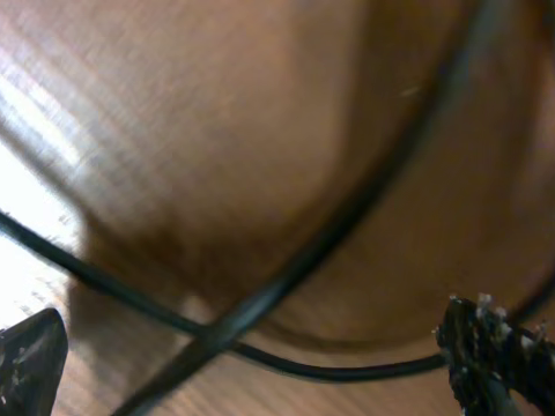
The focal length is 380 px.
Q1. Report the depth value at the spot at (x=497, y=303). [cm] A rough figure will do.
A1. 14 cm.

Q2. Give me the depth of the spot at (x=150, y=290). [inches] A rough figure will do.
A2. 4 in.

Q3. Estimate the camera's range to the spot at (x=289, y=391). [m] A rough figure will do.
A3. 0.13 m.

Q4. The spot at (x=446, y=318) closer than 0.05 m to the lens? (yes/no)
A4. No.

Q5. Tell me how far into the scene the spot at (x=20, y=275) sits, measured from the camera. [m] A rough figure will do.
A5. 0.09 m.

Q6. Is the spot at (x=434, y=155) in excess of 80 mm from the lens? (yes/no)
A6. Yes.

